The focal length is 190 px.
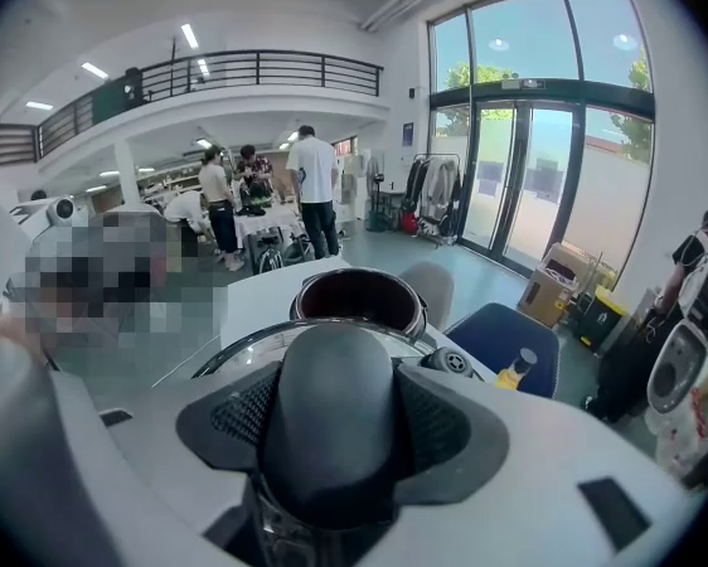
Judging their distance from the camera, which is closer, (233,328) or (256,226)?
(233,328)

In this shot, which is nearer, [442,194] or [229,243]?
[229,243]

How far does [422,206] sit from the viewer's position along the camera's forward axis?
4092mm

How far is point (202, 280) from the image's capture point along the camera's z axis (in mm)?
2541

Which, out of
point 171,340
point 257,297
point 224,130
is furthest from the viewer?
point 224,130

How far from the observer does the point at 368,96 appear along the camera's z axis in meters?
3.609

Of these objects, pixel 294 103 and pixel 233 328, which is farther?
pixel 294 103

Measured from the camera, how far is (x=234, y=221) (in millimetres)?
2189

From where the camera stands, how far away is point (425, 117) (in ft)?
11.144

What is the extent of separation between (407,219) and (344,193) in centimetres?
228.3

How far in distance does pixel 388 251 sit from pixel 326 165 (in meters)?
1.988

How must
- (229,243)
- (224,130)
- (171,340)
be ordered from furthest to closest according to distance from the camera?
(224,130) → (229,243) → (171,340)

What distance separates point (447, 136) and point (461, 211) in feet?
5.571

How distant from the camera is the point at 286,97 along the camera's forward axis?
300.4 centimetres

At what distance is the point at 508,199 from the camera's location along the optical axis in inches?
108.15

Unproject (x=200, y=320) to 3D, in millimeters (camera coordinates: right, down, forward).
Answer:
(-1802, 469, 1846)

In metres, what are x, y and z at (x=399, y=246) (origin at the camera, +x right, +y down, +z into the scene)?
(0.948, -0.753, 3.820)

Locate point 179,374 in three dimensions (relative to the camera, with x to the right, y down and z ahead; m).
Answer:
(-1.603, 0.891, 1.280)

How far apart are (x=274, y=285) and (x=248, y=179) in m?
2.879

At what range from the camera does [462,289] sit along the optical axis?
2611mm

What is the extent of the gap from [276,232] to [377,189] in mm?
2628

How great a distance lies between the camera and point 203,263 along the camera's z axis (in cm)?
293.4

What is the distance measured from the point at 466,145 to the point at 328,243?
3.453m
